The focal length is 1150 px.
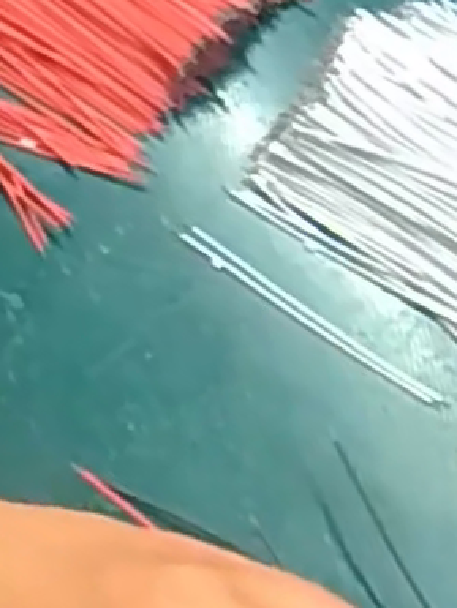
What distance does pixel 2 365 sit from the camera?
312 mm

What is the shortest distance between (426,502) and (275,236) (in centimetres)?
8.2

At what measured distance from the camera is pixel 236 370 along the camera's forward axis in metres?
0.312

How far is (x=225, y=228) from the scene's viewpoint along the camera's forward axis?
1.068 ft

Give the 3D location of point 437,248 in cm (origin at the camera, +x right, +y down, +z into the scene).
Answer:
(5.6, -1.5, 31.2)

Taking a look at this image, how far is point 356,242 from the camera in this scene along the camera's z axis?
318 millimetres

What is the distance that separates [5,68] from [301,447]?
0.147 meters

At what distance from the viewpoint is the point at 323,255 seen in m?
0.320

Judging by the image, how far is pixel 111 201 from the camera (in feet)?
1.093

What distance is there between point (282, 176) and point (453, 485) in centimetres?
9.5

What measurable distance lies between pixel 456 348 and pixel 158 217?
9.0cm

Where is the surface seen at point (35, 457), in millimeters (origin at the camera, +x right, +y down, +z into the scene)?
(-49, 39, 300)

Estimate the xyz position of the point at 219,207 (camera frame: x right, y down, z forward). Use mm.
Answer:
(-3, -28, 328)

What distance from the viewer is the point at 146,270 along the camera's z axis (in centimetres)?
32.2

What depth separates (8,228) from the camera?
12.93 inches

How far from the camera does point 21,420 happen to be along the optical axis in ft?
1.002
